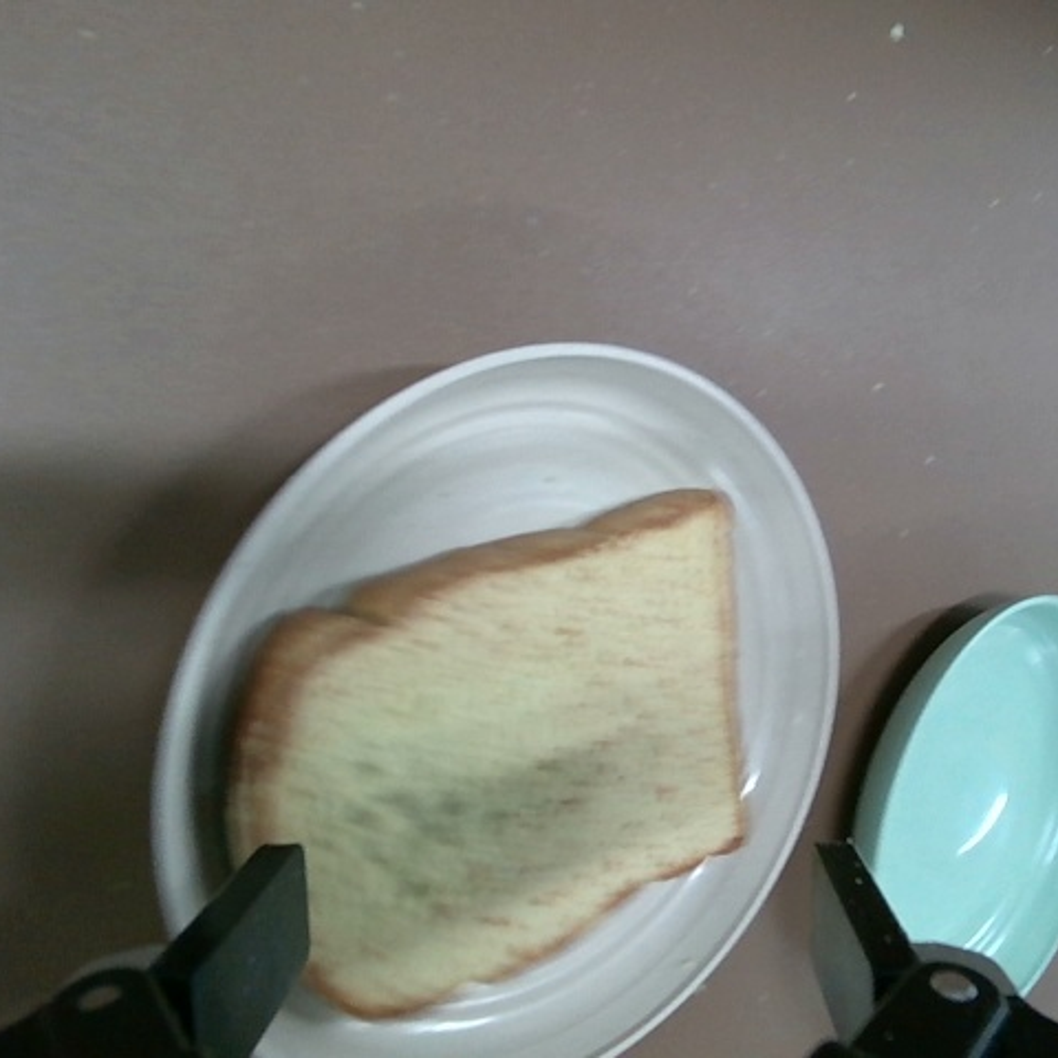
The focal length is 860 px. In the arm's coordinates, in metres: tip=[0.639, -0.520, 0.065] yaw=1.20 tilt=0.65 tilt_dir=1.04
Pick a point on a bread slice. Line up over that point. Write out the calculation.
Bread slice: at (492, 748)
Where the gripper would land: (449, 773)
Gap right in the picture ≈ 0.012 m
Gap up in the picture ≈ 0.003 m
Picture right, in the arm's axes = (cos(yaw), sin(yaw)) = (cos(1.20), sin(1.20)) = (0.362, 0.932)
Picture up, in the arm's axes = (-sin(yaw), cos(yaw)) = (-0.932, 0.362)
Move = gap right × picture right + gap up × picture up = 0.012 × (0.362, 0.932) + 0.003 × (-0.932, 0.362) = (0.002, 0.012) m
Target = tip + move = (0.639, -0.520) + (0.002, 0.012) = (0.641, -0.508) m
Distance to move = √(0.002² + 0.012²) = 0.012 m
Lined up to begin with (within 0.02 m)? 0.012 < 0.02, so yes
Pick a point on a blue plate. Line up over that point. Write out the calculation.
Blue plate: at (988, 787)
Where the gripper would land: (449, 773)
Gap right in the picture ≈ 0.283 m
Gap up in the picture ≈ -0.101 m
Picture right, in the arm's axes = (cos(yaw), sin(yaw)) = (cos(1.20), sin(1.20)) = (0.362, 0.932)
Picture up, in the arm's axes = (-sin(yaw), cos(yaw)) = (-0.932, 0.362)
Move = gap right × picture right + gap up × picture up = 0.283 × (0.362, 0.932) + (-0.101) × (-0.932, 0.362) = (0.197, 0.227) m
Target = tip + move = (0.639, -0.520) + (0.197, 0.227) = (0.836, -0.293) m
Distance to move = √(0.197² + 0.227²) = 0.301 m
Lined up to begin with (within 0.02 m)? 0.301 ≥ 0.02, so no
